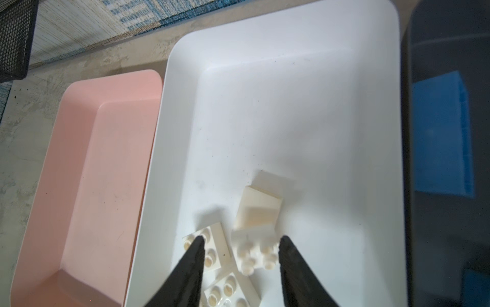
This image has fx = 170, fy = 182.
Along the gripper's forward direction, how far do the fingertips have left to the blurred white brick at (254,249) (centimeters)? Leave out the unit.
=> 2.8
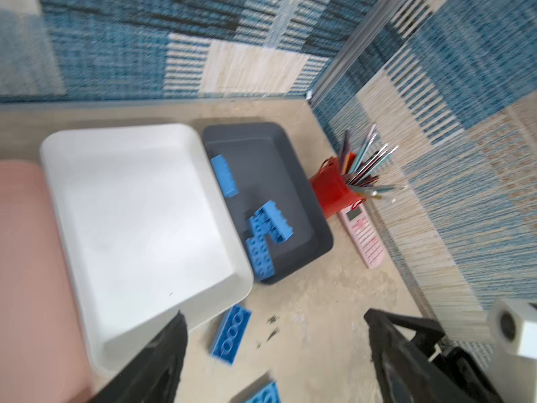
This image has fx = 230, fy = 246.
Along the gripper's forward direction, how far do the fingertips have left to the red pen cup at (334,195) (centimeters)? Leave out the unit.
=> 31.9
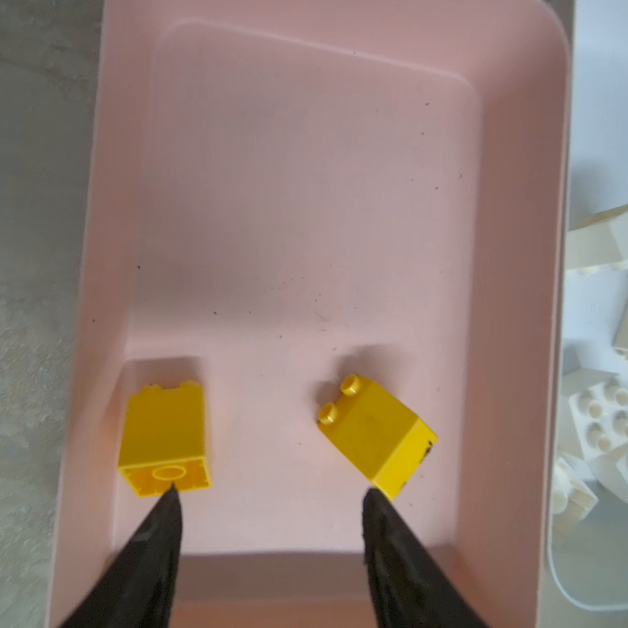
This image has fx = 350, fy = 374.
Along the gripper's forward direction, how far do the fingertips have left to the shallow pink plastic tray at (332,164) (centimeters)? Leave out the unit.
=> 12.1
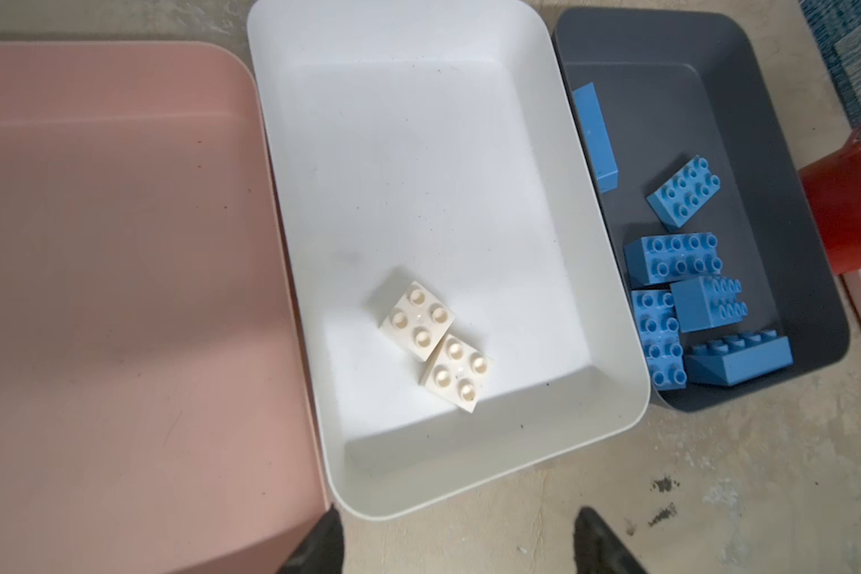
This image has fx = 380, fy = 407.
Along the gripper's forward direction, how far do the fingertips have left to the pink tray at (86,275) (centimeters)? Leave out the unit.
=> 12.3
